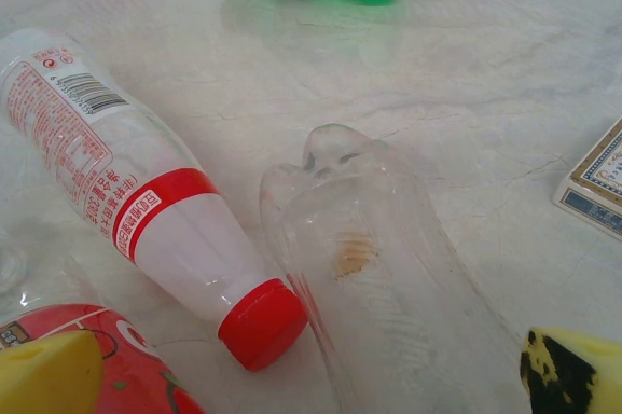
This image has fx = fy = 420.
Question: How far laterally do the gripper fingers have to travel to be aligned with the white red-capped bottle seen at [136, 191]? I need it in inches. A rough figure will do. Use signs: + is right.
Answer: -3

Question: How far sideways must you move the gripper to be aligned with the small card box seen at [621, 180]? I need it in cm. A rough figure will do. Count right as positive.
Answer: +13

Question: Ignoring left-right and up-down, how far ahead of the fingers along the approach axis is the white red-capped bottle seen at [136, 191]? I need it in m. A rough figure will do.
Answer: 0.08

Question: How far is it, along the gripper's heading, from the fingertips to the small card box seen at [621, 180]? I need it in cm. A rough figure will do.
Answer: 9

